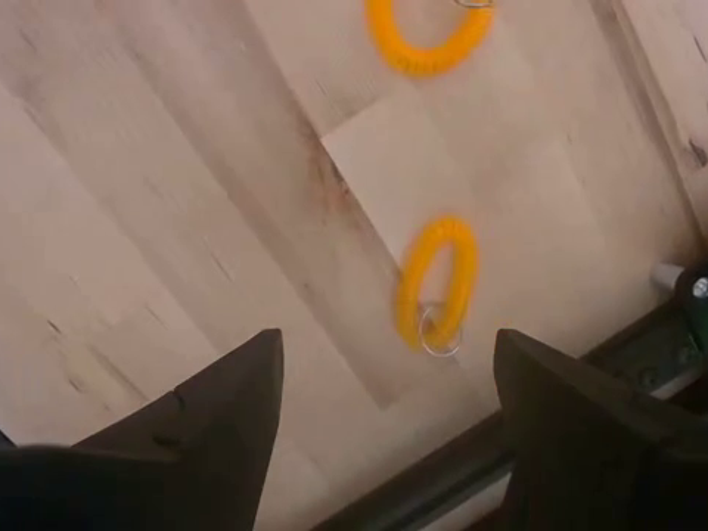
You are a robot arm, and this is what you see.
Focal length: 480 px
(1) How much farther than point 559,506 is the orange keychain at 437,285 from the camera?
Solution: From the camera, the orange keychain at 437,285 is more distant than point 559,506 by 5.8 inches.
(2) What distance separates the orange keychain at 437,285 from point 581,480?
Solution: Going straight from the orange keychain at 437,285 to point 581,480 covers 6.1 inches.
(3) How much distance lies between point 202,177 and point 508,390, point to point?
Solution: The vector from point 202,177 to point 508,390 has a length of 6.1 inches.
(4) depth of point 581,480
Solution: The range from the camera to point 581,480 is 2.9 inches.
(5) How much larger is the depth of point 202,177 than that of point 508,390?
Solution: The depth of point 202,177 minus the depth of point 508,390 comes out to 4.1 inches.
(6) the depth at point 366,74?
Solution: From the lens, point 366,74 is about 7.9 inches away.
